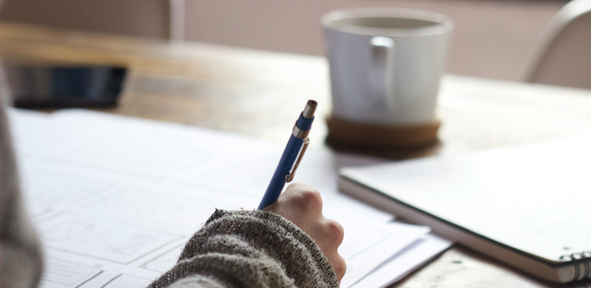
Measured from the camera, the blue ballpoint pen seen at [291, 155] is 45 centimeters away.
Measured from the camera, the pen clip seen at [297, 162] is 45 centimeters away.
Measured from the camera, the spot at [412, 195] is 54 centimeters away.
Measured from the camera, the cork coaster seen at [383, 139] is 67 centimeters away.
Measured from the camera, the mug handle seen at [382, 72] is 63 centimeters away.
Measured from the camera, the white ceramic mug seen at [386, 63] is 63 centimeters away.
